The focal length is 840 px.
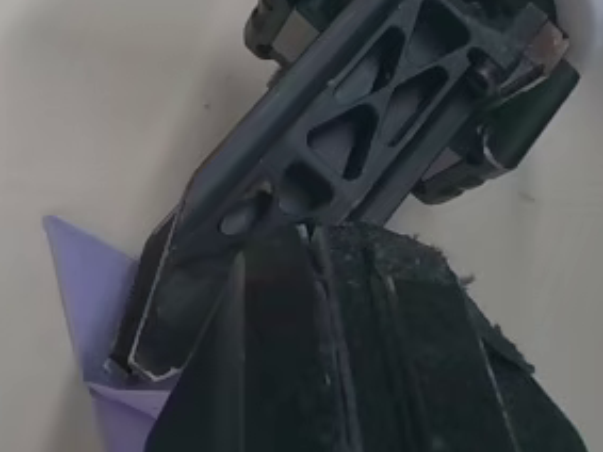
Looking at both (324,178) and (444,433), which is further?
(324,178)

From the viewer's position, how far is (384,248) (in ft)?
0.266

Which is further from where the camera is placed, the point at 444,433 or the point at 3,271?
the point at 3,271

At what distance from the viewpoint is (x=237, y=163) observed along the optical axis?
128 mm

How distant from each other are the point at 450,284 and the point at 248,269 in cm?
1.9

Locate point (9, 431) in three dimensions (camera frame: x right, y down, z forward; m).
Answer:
(-0.052, 0.036, 0.148)

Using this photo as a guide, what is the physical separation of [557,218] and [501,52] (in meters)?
0.107

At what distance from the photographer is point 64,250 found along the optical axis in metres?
0.172

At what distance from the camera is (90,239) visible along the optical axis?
17.5 centimetres

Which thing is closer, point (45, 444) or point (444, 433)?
point (444, 433)

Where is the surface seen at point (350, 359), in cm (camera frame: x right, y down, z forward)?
(0.4, 1.0, 6.6)

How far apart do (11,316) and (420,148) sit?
0.084 m

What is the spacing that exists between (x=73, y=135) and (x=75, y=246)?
33mm

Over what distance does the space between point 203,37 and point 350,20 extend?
0.094 m

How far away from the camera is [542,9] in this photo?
0.522 feet

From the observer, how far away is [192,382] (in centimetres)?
7.3

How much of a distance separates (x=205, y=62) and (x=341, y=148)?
89mm

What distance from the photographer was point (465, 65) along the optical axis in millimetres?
148

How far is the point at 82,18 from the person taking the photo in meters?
0.218

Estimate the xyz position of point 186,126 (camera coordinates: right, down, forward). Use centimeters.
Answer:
(-2.8, -2.4, 20.1)

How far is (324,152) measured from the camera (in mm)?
137
